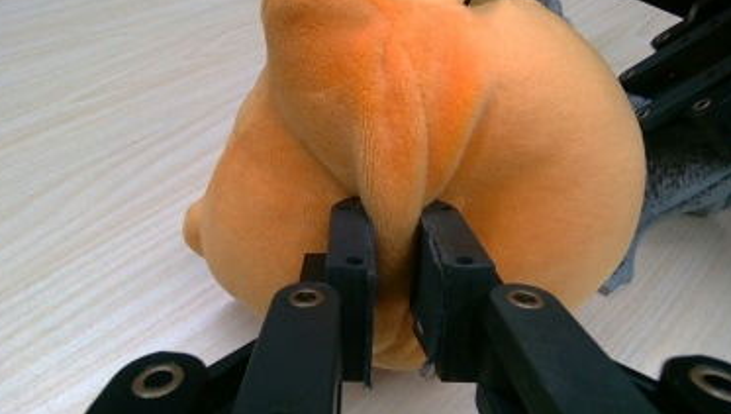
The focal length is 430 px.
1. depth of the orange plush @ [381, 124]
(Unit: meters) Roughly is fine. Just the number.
0.09
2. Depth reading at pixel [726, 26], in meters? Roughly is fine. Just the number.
0.18
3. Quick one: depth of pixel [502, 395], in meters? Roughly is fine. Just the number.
0.07
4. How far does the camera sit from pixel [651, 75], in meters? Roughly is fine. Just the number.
0.20
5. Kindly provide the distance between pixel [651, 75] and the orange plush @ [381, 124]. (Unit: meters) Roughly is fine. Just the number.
0.17
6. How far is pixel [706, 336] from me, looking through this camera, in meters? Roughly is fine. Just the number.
0.18
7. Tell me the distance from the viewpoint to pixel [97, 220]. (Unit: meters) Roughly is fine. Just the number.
0.20
